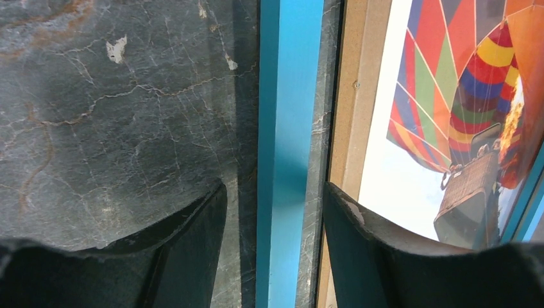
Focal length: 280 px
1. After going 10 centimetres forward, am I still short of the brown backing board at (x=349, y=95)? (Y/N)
N
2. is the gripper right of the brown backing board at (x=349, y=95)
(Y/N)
N
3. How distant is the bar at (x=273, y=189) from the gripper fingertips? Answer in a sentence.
The gap between the jaw tips and the bar at (x=273, y=189) is about 9 millimetres.
